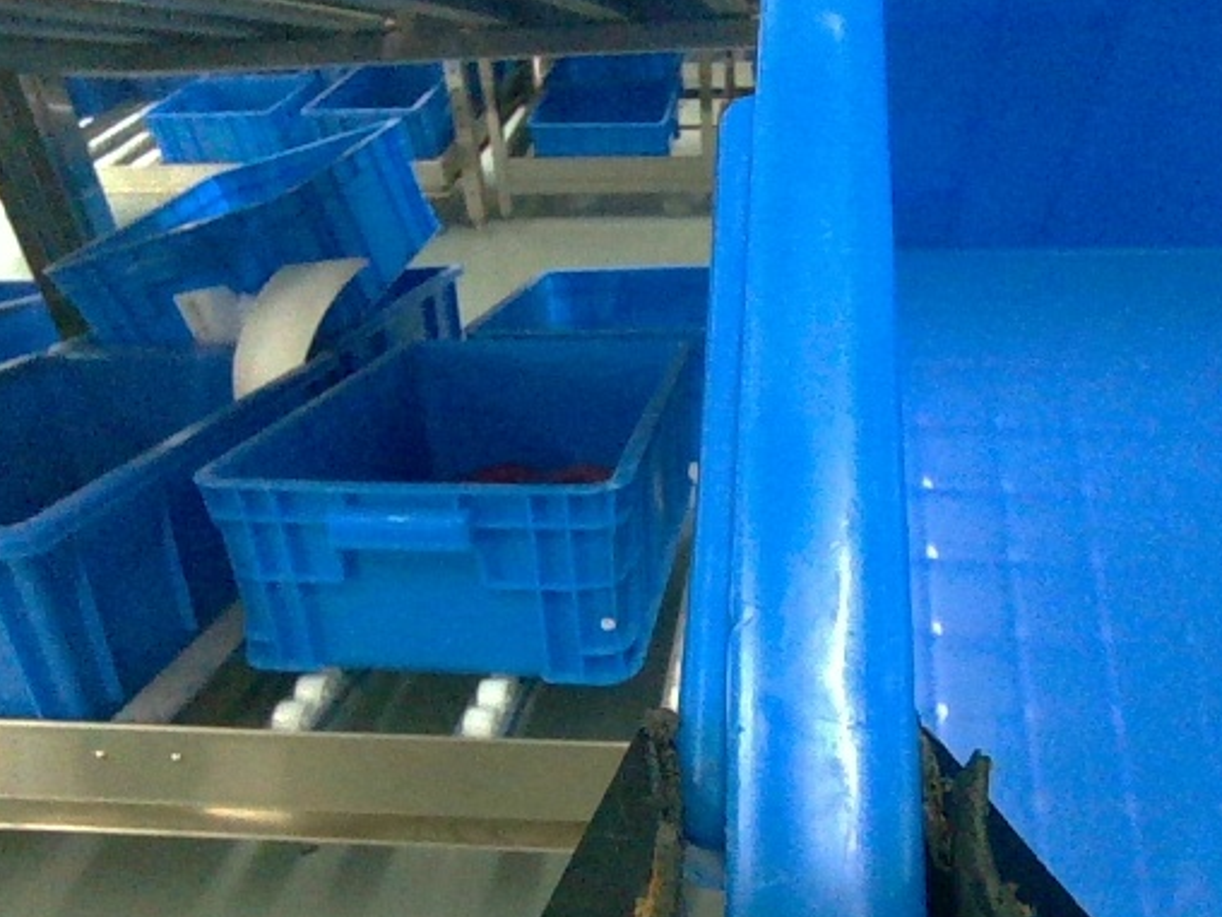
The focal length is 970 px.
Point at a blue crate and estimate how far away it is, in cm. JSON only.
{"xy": [340, 196], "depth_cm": 105.7}
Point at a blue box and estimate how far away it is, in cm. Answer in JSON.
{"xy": [576, 292], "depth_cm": 137.0}
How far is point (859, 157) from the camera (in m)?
0.110
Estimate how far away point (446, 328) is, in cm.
128.9
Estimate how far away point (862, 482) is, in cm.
9.1
